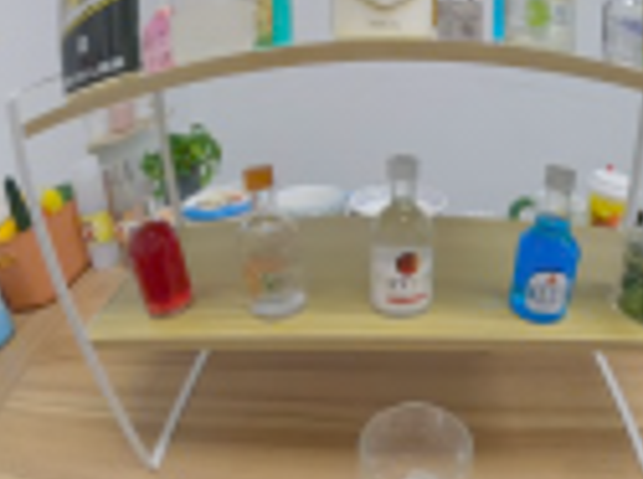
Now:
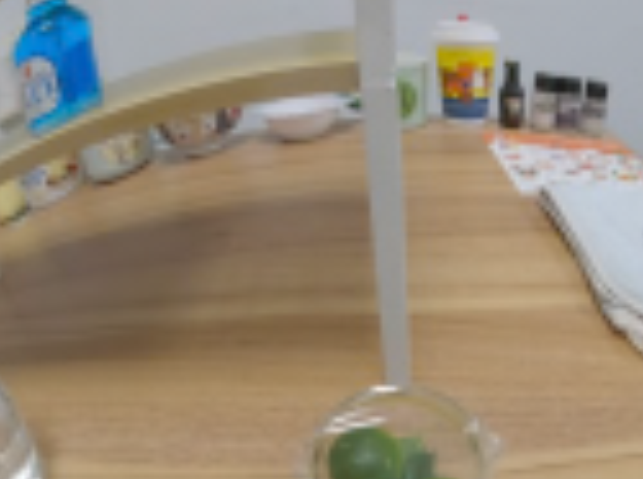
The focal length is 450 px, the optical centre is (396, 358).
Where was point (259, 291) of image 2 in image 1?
[543, 407]
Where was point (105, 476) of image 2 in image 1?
out of view
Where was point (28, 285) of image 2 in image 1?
[283, 367]
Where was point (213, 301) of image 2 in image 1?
[514, 412]
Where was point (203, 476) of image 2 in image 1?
out of view
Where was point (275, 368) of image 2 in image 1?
[582, 463]
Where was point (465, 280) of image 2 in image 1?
out of view
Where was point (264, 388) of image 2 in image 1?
[582, 475]
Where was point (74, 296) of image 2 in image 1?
[366, 390]
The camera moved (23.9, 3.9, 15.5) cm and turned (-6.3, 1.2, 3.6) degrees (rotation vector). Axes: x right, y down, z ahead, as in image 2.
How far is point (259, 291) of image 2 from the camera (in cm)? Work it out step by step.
Same point in image 1: (543, 407)
Lens distortion: too large to triangulate
Estimated depth ≈ 29.7 cm
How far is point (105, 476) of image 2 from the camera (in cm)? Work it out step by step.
Same point in image 1: out of view, so can't triangulate
Estimated depth ≈ 19.6 cm
